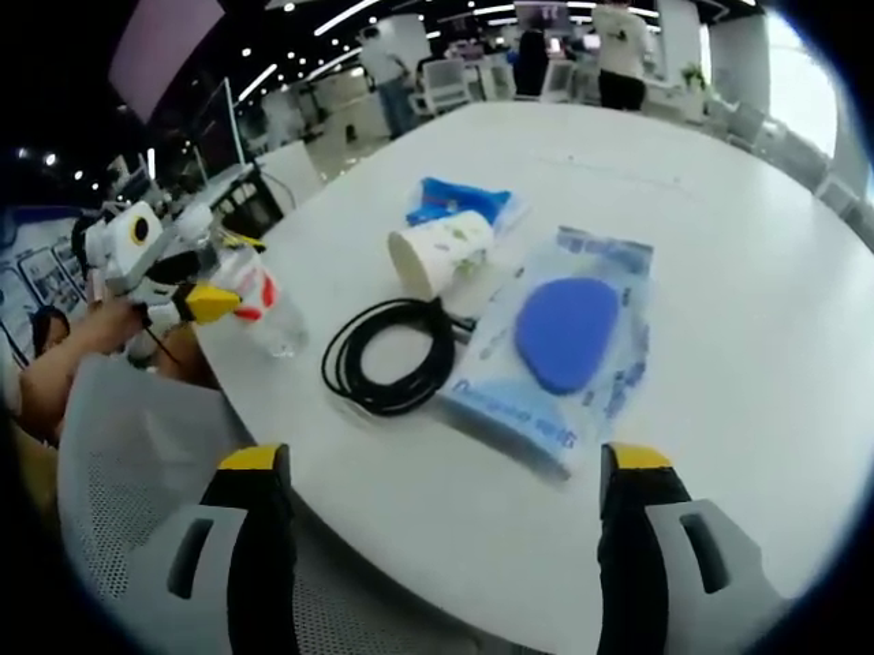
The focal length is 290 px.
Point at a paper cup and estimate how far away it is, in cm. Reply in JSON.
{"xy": [434, 253], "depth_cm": 22.9}
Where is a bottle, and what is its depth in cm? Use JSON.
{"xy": [271, 319], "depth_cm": 23.3}
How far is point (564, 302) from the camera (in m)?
0.220
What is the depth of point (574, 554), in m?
0.117
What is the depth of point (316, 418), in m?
0.220
